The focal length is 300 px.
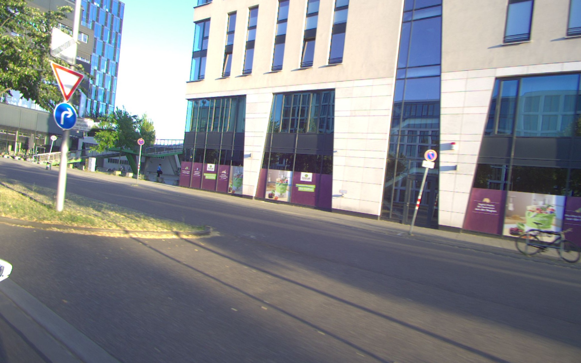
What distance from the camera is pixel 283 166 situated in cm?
1893

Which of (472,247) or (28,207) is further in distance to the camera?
(472,247)

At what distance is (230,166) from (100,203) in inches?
425

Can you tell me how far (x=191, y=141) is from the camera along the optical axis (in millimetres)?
23452

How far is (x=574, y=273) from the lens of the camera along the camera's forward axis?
317 inches

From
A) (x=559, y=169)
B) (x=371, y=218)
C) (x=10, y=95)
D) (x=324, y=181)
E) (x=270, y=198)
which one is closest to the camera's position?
(x=10, y=95)

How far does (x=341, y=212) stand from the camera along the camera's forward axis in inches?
654

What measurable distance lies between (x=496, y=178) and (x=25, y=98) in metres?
18.2

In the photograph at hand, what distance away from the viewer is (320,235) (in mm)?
9615

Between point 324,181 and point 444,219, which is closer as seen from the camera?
point 444,219

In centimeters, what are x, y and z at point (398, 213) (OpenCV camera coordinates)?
(608, 132, 1703)

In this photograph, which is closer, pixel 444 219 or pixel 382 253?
pixel 382 253

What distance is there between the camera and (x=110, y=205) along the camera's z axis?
35.8 ft

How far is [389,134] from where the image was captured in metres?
15.5

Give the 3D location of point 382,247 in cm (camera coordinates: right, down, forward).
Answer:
(264, 162, 867)

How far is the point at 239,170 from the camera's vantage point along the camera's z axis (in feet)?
68.1

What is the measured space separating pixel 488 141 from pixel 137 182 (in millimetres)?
24157

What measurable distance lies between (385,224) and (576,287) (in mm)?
7600

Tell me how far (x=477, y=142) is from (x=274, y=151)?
1116cm

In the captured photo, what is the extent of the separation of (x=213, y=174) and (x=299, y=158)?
7.32m

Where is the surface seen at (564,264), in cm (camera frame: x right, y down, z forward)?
(822, 217, 899)

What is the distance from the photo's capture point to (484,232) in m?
13.3

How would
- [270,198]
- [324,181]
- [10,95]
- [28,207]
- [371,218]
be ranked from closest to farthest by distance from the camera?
[28,207]
[10,95]
[371,218]
[324,181]
[270,198]
